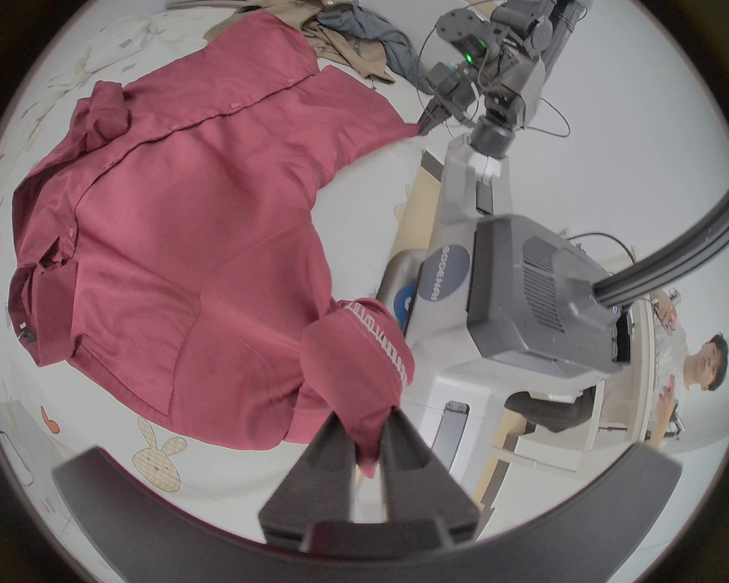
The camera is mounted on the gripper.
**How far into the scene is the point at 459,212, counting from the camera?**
~27.7 centimeters.

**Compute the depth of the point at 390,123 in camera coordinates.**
~28.0 centimeters.

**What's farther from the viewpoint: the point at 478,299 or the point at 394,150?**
The point at 394,150.

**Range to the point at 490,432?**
~17.8 centimeters.

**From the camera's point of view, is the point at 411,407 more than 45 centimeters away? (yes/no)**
No.

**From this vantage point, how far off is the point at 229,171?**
~17.3 centimeters.

